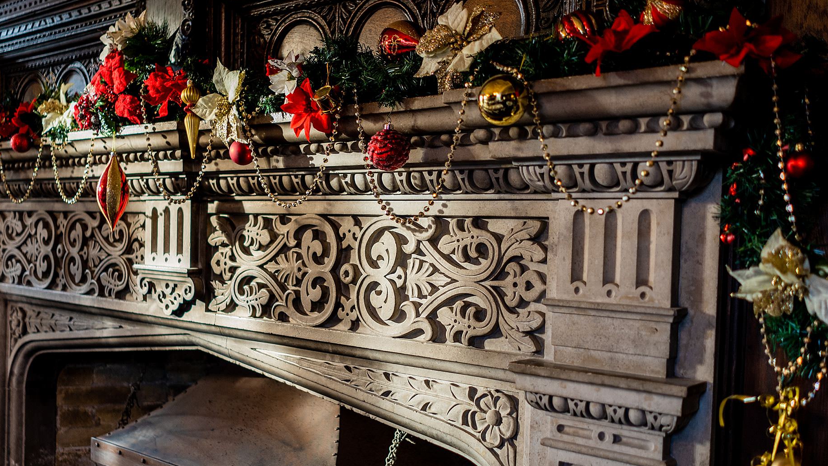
How far away does the red ribbed ornament near (x=112, y=191) sit from the point where this was shot, in m?
1.95

Please determine how far apart the red ribbed ornament near (x=112, y=191) and the hanging ornament near (x=191, y=116) are. (in m)
0.32

Does the gap between the lens and the carved stone mantelpiece exceed 0.75 m?
Yes

Which is closer: the surface at (x=526, y=153), the hanging ornament near (x=191, y=116)?
surface at (x=526, y=153)

If you measured straight from the carved stone mantelpiece near (x=395, y=315) to the surface at (x=814, y=432) with a ruler, what would you get, in m?
0.79

Which is closer: the surface at (x=814, y=432), the surface at (x=253, y=219)?
surface at (x=814, y=432)

What depth would a depth sensor at the camera report for the surface at (x=385, y=441), in m?
1.96

